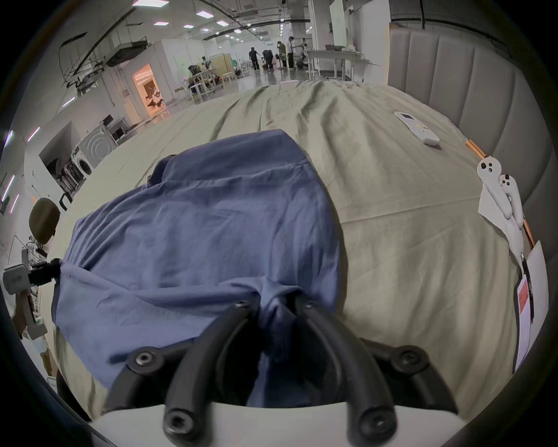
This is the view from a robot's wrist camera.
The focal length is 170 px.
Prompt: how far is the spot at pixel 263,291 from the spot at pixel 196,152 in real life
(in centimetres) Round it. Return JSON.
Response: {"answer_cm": 19}

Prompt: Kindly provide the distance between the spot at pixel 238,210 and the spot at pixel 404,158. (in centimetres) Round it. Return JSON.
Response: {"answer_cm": 23}

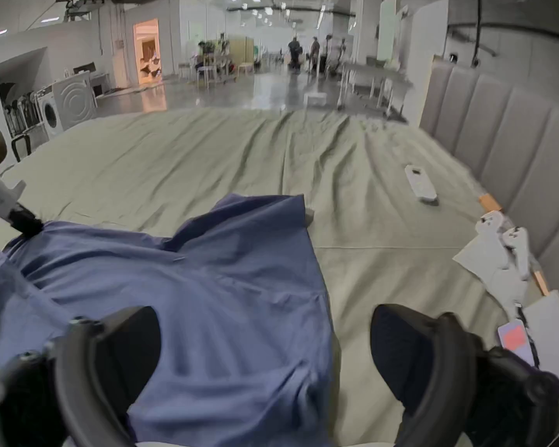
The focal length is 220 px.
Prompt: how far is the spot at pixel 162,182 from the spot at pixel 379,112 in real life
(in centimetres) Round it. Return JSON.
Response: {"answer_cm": 357}

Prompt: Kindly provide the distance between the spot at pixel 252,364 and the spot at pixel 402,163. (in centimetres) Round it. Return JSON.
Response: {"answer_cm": 60}

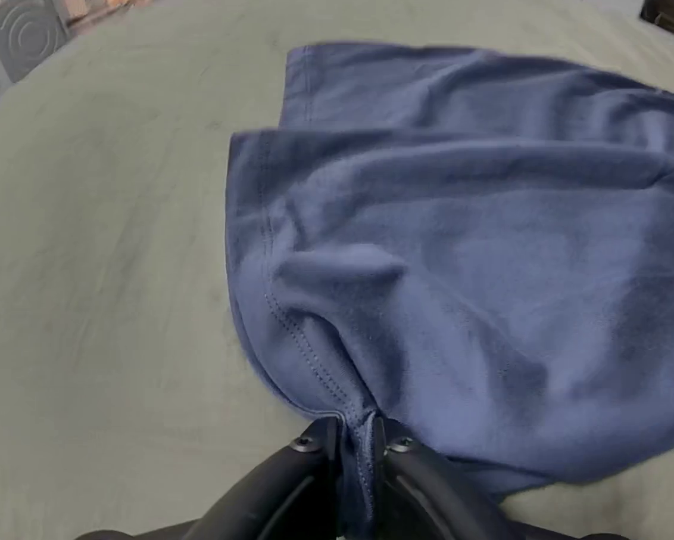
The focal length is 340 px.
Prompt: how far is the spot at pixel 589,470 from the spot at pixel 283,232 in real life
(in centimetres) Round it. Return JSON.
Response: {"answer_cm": 16}

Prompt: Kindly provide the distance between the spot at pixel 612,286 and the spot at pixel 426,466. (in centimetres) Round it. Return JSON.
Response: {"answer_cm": 12}

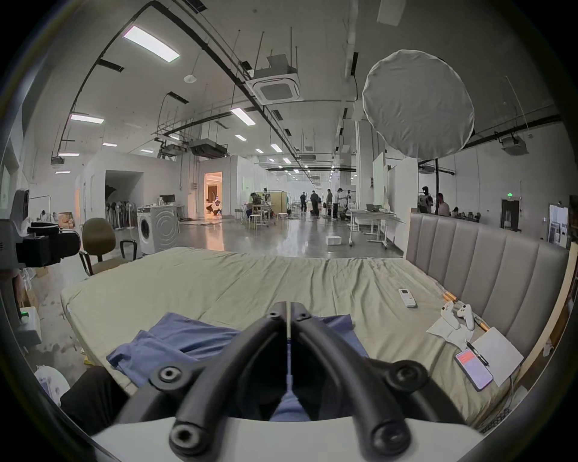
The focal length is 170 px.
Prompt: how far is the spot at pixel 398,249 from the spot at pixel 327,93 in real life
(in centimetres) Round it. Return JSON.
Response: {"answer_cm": 595}

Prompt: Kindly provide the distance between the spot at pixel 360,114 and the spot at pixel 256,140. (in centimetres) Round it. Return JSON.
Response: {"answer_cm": 547}

